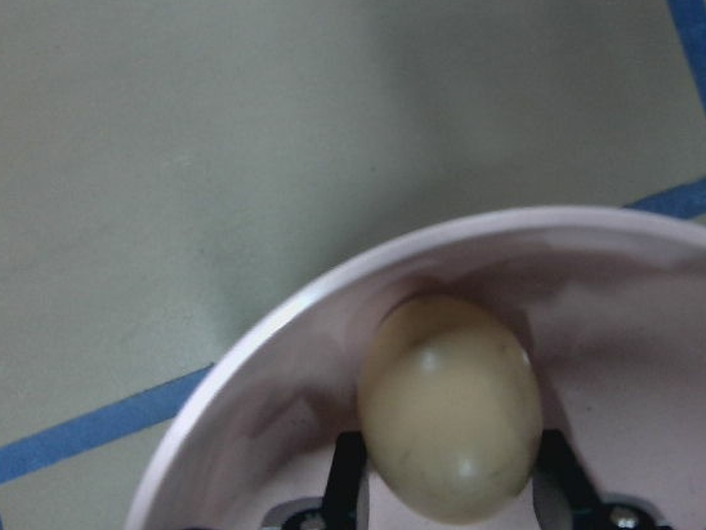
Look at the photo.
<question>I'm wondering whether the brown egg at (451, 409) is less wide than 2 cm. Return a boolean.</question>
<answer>False</answer>
